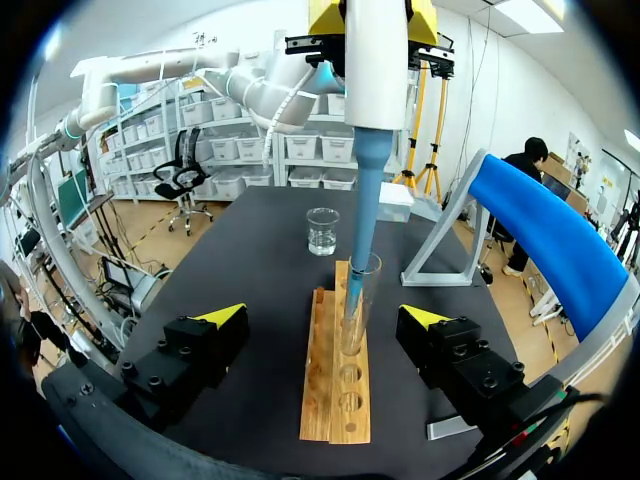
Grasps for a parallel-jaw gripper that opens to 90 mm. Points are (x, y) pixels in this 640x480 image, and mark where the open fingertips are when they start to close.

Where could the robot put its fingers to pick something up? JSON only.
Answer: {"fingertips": [[301, 227], [343, 229]]}

